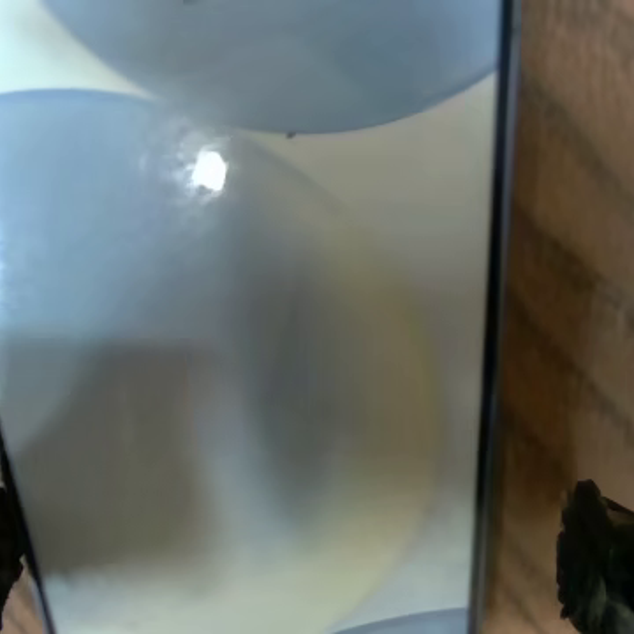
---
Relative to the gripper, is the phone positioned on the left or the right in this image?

left

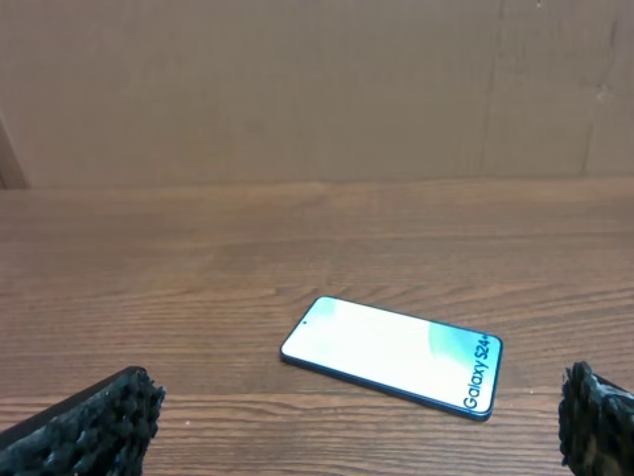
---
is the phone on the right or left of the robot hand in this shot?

right

